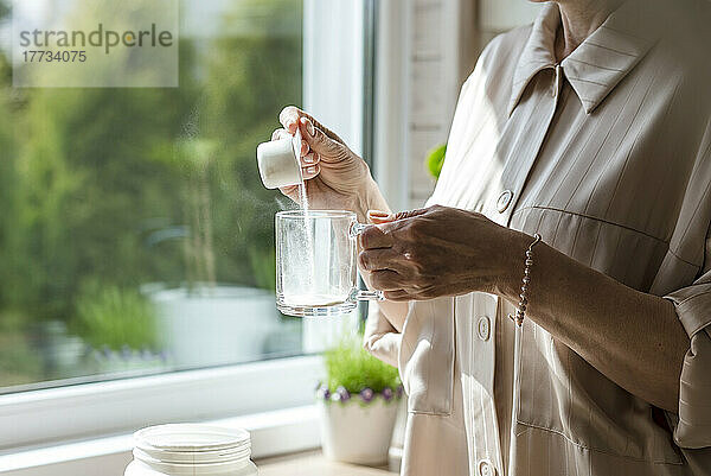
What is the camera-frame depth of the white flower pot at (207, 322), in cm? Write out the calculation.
Edges: (158, 331), (278, 319)
True size across the line of sight ≈ 24.7 cm
Apparent size = √((278 - 158)² + (331 - 319)²) = 121 px
Focal length ≈ 940 px
Distance = focal length × true size / apparent size = 940 × 24.7 / 121 = 191.9 cm
